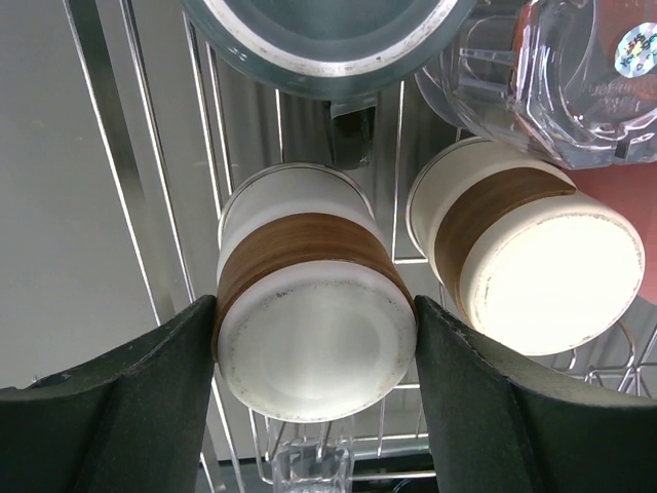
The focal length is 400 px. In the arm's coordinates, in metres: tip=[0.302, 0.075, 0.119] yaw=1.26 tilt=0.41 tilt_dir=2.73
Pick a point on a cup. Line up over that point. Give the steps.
Cup: at (313, 341)
Going straight down, the gripper lands at: (318, 304)
Error right in the image ≈ -0.002 m
Error up in the image ≈ 0.008 m (as if seen from straight overhead; perspective puts the point's pixel below the landing spot)
Image right, in the arm's axes = (cos(yaw), sin(yaw)) = (cos(1.26), sin(1.26)) = (0.306, 0.952)
Image up, in the arm's axes = (-sin(yaw), cos(yaw)) = (-0.952, 0.306)
Move = error right × image right + error up × image up = -0.002 × (0.306, 0.952) + 0.008 × (-0.952, 0.306) = (-0.008, 0.001) m
Goal = tip + move = (0.302, 0.075) + (-0.008, 0.001) = (0.294, 0.076) m
Distance to move = √((-0.008)² + 0.001²) = 0.008 m
Lined up before the move (within 0.02 m)? 0.008 < 0.02, so yes
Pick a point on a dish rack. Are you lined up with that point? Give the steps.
Dish rack: at (623, 367)
Going straight down, the gripper lands at: (318, 304)
Error right in the image ≈ 0.257 m
Error up in the image ≈ -0.145 m
Image right, in the arm's axes = (cos(yaw), sin(yaw)) = (cos(1.26), sin(1.26)) = (0.306, 0.952)
Image up, in the arm's axes = (-sin(yaw), cos(yaw)) = (-0.952, 0.306)
Move = error right × image right + error up × image up = 0.257 × (0.306, 0.952) + (-0.145) × (-0.952, 0.306) = (0.217, 0.200) m
Goal = tip + move = (0.302, 0.075) + (0.217, 0.200) = (0.519, 0.275) m
Distance to move = √(0.217² + 0.200²) = 0.295 m
Lined up (within 0.02 m)? 0.295 ≥ 0.02, so no
